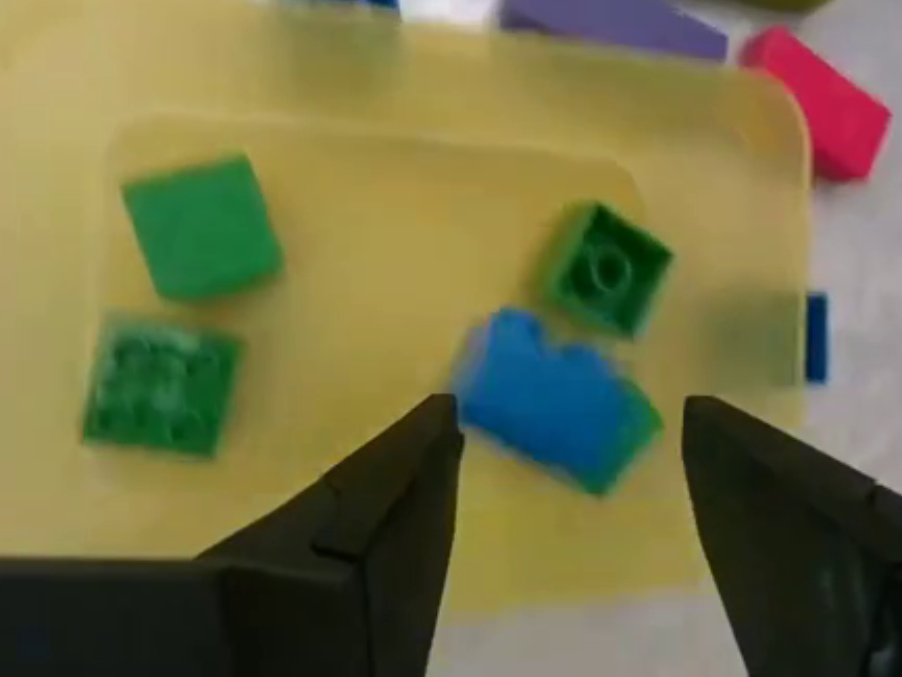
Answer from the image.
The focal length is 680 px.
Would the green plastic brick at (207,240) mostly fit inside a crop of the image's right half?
no
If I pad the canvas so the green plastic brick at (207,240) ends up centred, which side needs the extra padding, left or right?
left
